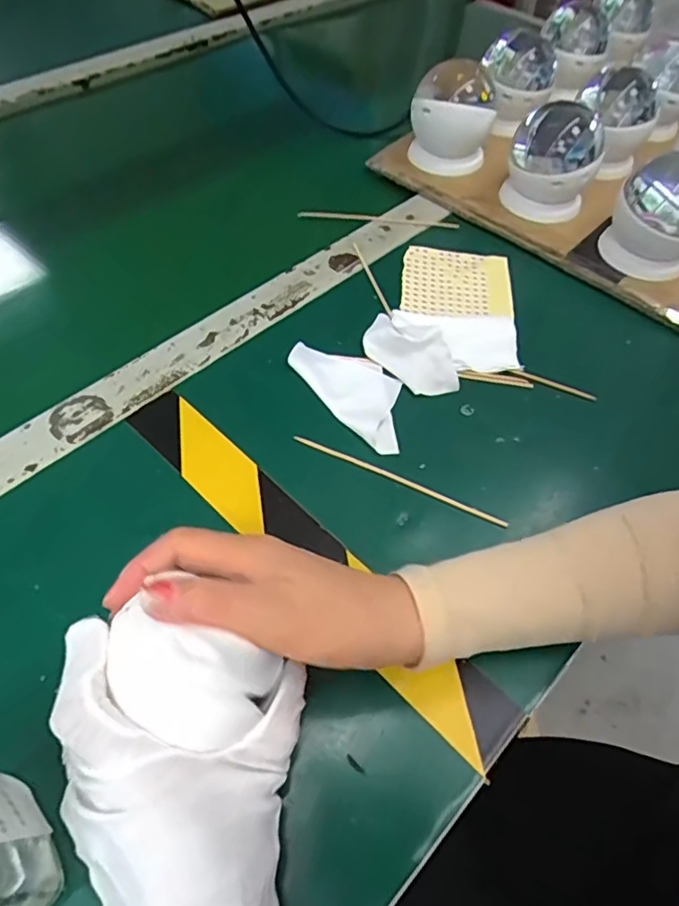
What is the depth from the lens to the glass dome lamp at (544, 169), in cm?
48.8
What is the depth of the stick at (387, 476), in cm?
36.7
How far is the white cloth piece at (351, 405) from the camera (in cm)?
40.3
